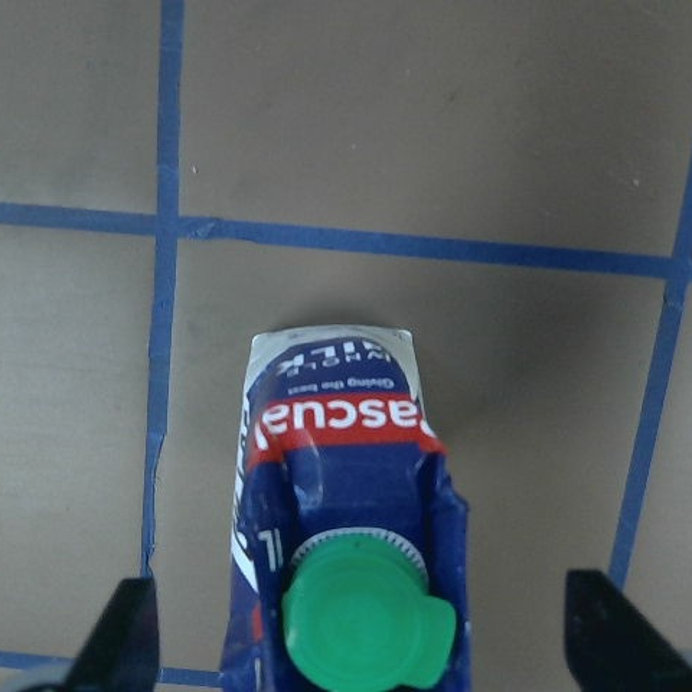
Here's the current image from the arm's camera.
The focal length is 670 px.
- The gripper tips — how far from the green cap?
1: 3.6 centimetres 2: 2.5 centimetres
- 2: 2.5 centimetres
